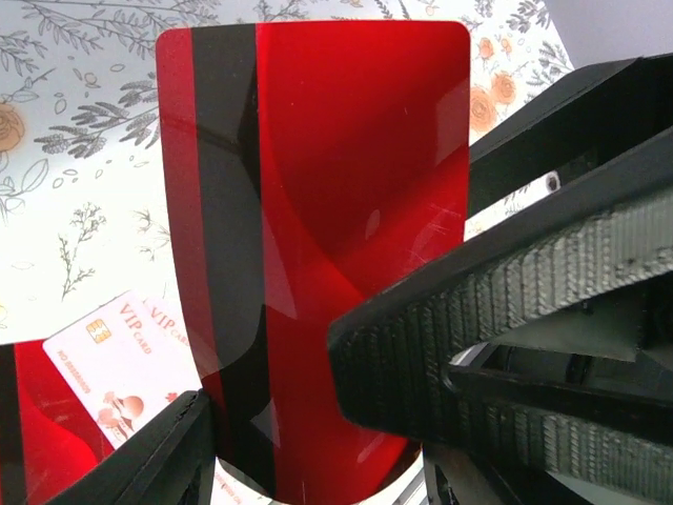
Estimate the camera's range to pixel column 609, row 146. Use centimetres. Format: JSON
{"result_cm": 9.8}
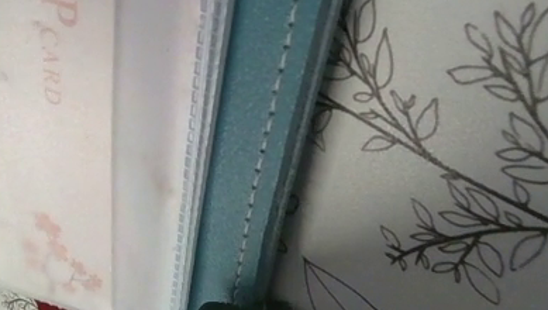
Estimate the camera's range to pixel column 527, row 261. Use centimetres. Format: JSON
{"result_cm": 6.3}
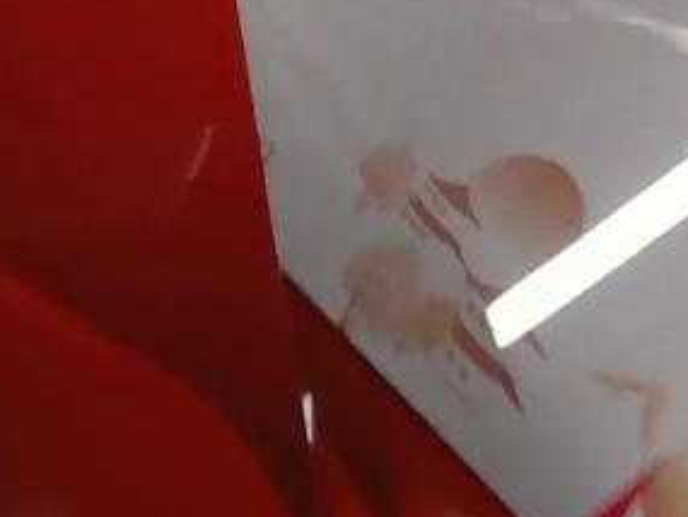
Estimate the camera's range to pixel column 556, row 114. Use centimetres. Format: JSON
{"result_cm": 9.9}
